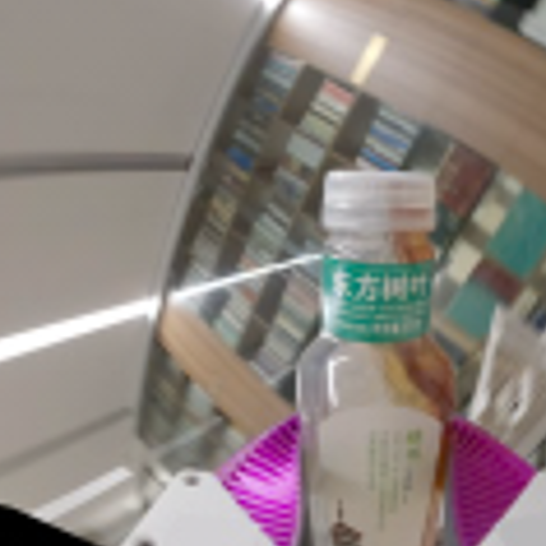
Operator: Pixel (80, 289) is how far from the camera?
Robot: approximately 3.17 m
Operator: How much farther than pixel (451, 233) is pixel (90, 289) from the camera?
Robot: approximately 1.13 m
Operator: For this image, is the camera closer to pixel (67, 372) or not, when compared with pixel (57, 229)? True or false?
Robot: false
Operator: Pixel (266, 312) is how far from the camera?
Robot: approximately 3.09 m
Operator: Tell me how far into the scene pixel (187, 303) sits, measured from the camera.
Robot: approximately 3.68 m
Operator: Tell me the distance between pixel (451, 233) and pixel (266, 312).
Robot: approximately 1.53 m
